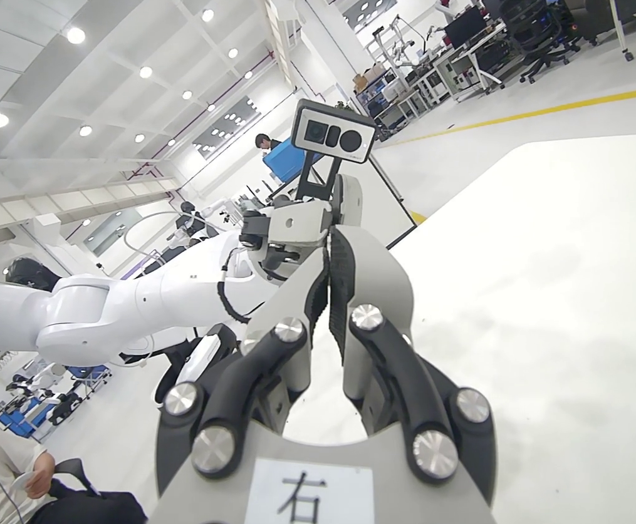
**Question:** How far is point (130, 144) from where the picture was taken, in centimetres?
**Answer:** 578.7 centimetres

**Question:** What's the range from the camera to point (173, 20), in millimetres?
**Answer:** 3942 millimetres

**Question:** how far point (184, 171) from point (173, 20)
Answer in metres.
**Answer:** 2.986 metres

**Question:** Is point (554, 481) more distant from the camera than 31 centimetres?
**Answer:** no

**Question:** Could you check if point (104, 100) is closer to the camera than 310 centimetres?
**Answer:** no

